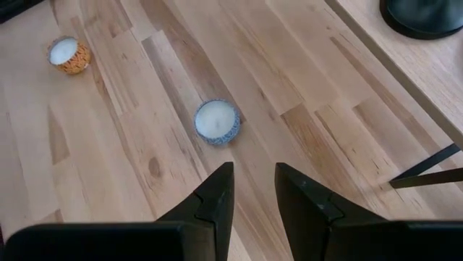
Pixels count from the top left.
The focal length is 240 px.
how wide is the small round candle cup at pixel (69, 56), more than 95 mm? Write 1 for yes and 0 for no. 0
